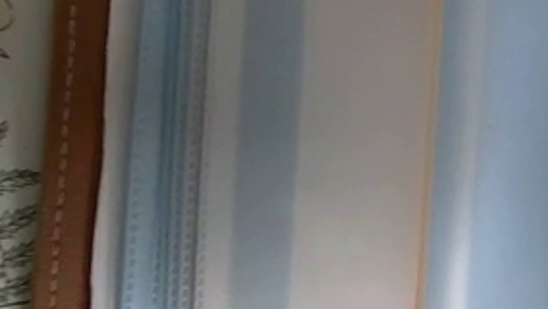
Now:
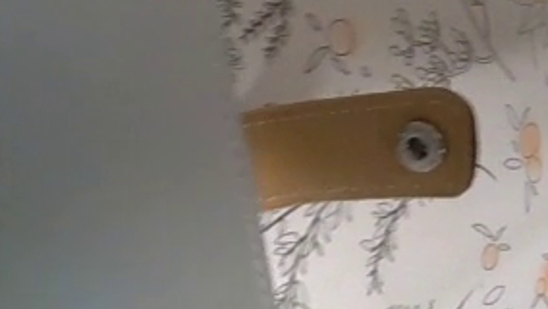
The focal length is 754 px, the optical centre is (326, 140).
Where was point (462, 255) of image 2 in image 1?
out of view
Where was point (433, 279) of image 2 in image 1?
out of view
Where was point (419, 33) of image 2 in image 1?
out of view
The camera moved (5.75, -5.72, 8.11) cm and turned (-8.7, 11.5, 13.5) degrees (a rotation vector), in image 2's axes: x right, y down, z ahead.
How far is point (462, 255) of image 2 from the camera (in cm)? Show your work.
Match in image 1: out of view, so can't triangulate
Depth ≈ 21.8 cm
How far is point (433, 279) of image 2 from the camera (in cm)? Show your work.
Match in image 1: out of view, so can't triangulate
Depth ≈ 20.7 cm
